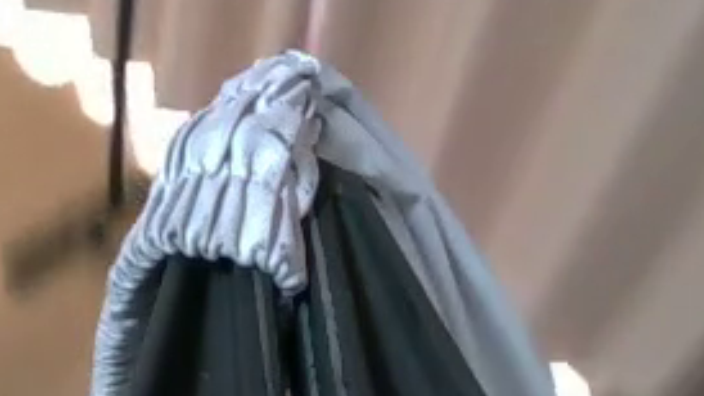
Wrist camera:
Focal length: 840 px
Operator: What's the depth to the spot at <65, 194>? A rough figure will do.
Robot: 116 centimeters
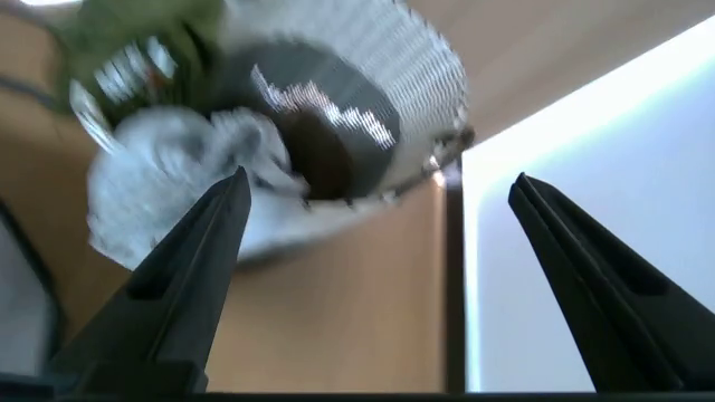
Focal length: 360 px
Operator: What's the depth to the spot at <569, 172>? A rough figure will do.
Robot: 78 centimeters
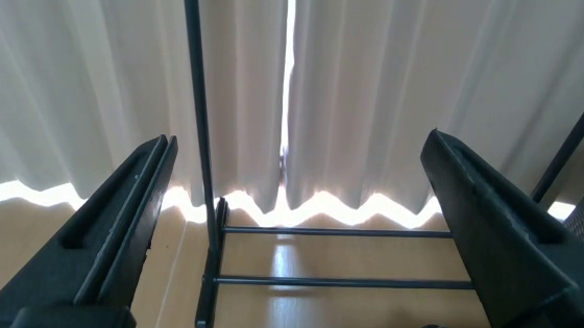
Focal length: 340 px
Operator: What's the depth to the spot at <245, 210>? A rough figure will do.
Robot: 102 centimeters
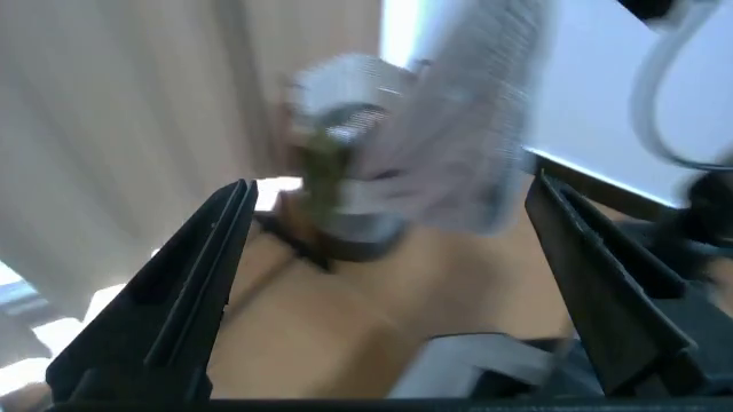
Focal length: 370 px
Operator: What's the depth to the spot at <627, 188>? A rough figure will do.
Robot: 124 centimeters
